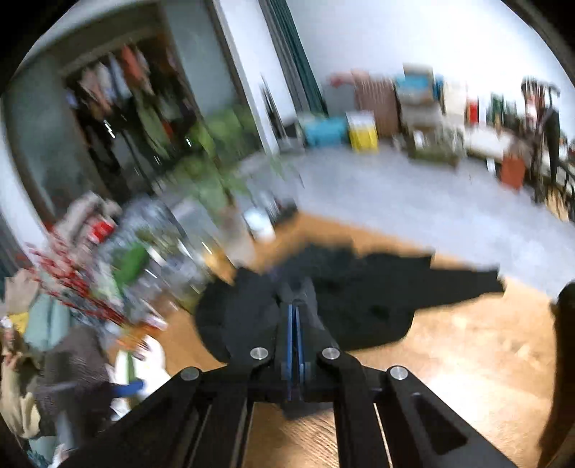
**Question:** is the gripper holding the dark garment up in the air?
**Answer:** No, it's lying flat.

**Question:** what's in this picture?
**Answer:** A wrist-cam view of a dark garment laid out on a light wood surface, with a cluttered pile of items and plants to the left, hanging clothes behind and the gripper at the bottom.

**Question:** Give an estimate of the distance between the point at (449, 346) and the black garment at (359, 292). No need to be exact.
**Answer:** Approximately 202 mm.

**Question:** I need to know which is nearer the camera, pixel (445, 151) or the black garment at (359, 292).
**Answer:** It's the black garment at (359, 292).

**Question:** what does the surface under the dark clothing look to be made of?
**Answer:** Light wood, or a wood-look finish

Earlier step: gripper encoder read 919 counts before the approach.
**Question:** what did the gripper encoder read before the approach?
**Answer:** It read 919 counts.

